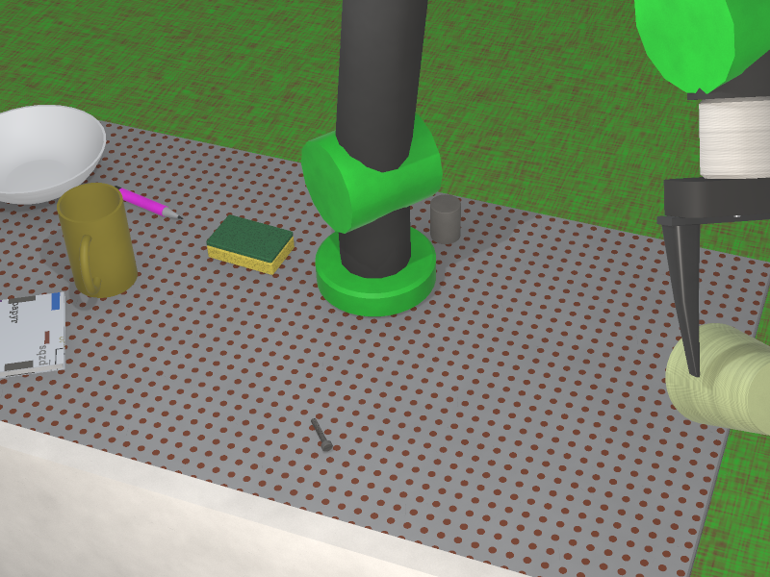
Less than 7.1 feet between the lens and the spot at pixel (69, 236)? True or false?
true
Depth to the spot at pixel (449, 180), please. Report lengths in feet. Number only.
9.1
Could you estimate how far the bowl located at (46, 152) is from the camera, in feet? Number only.
5.8
I'm wondering how far the cylinder located at (445, 219) is from the mug located at (97, 240). Report lengths in feet. Number only.
1.3
Can you tell if the cylinder located at (445, 219) is more than 7 feet away from the camera? True or false?
false
How far back from the lens is the spot at pixel (457, 186), in feet? Number only.
9.1
What's the camera depth reading for the mug located at (97, 240), in feet? Number only.
4.9
how far is the spot at pixel (396, 58) from the bowl located at (46, 152) in real life
Report lengths in feet. Number only.
2.1
